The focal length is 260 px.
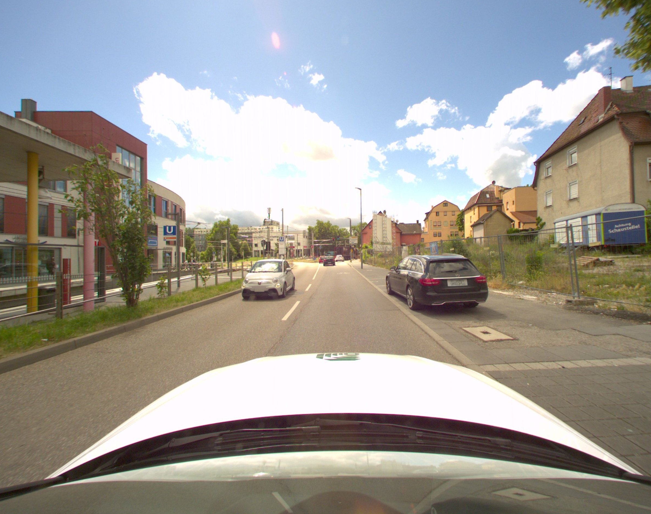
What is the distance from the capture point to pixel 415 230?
65.4m

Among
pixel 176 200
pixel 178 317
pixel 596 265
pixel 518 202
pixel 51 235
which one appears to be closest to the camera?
pixel 178 317

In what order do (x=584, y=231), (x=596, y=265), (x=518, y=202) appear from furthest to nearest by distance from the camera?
(x=518, y=202) > (x=584, y=231) > (x=596, y=265)

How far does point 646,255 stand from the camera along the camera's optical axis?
14774 mm

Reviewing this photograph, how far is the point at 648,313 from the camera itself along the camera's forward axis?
191 inches

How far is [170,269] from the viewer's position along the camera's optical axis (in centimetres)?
1036

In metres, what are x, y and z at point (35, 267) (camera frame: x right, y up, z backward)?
(-8.86, -0.30, -8.42)

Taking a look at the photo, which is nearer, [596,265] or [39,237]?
[39,237]

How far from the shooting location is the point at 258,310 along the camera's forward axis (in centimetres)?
784

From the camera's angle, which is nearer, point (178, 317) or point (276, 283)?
point (178, 317)

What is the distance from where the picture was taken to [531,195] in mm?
48473

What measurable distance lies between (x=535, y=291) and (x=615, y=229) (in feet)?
43.9

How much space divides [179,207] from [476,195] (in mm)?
62520

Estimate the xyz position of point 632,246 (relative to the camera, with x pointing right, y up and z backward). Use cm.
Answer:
(1929, 63, -1594)

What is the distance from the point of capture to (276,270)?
509 inches

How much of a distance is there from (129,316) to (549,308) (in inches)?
391

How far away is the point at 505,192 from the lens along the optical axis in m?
55.5

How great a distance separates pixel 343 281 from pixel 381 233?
2598 centimetres

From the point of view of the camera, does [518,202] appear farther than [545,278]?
Yes

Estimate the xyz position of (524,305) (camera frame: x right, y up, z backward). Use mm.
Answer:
(5209, -1263, -6758)

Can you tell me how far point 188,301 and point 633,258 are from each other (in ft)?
72.7

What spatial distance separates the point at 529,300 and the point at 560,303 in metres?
0.72

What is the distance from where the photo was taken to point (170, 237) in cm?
1469
